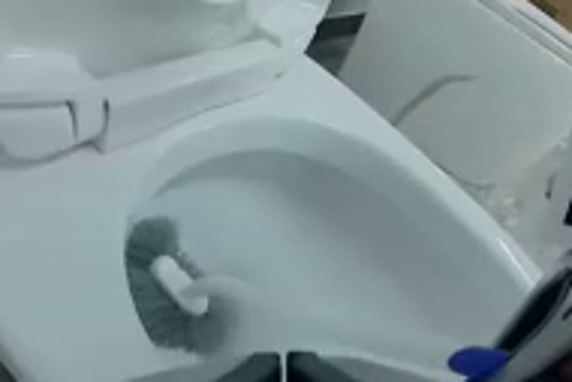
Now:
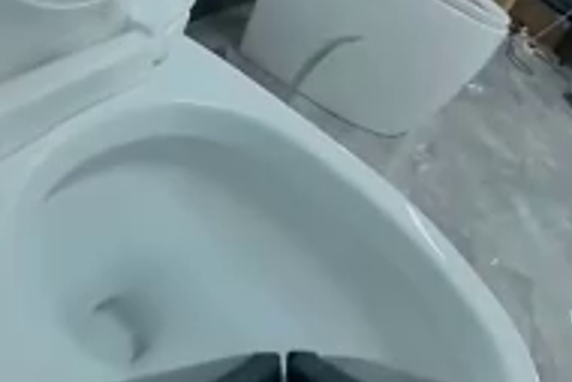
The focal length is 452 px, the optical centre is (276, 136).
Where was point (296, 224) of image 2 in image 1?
[399, 261]
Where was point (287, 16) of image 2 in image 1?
[390, 52]
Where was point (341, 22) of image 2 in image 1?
[448, 62]
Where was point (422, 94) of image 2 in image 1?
[518, 146]
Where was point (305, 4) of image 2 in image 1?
[410, 41]
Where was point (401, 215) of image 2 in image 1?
[516, 264]
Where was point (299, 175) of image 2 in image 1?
[411, 210]
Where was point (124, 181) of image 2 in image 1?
[226, 193]
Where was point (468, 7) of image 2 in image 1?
out of view
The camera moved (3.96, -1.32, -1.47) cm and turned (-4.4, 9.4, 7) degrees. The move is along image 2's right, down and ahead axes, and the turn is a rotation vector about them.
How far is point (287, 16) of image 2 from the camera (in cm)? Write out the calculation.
Match in image 1: (390, 52)
Lens distortion: small
Corrected for the turn = (390, 52) rotated by (4.4, -9.4, -7) degrees = (302, 9)
Parallax in x = 302 - 287 = 15 px
Pixels from centre = 302 - 276 = 26 px
Depth = (focal length * move right - pixels from centre * move ahead) / parallax = (452 * 3.96 - 26 * (-1.47)) / 15 = (1789.92 - (-38.22)) / 15 = 1828.14 / 15 = 121.9 cm
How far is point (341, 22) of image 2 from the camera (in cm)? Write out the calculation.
Match in image 1: (448, 62)
Lens distortion: too large to triangulate
Depth: about 116.3 cm
